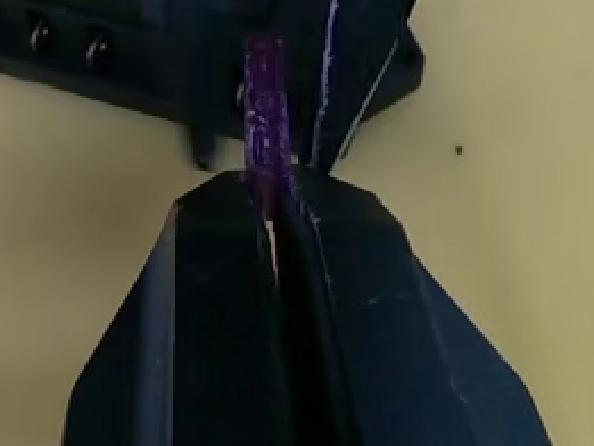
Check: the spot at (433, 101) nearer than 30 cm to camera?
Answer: Yes
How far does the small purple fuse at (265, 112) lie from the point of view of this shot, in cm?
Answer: 8.7 cm
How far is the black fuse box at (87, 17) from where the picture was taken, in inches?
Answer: 6.9 in
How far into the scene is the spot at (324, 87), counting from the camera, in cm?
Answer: 10.1 cm
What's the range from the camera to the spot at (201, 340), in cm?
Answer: 6.7 cm
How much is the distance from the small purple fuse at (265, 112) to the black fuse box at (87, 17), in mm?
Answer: 101 mm
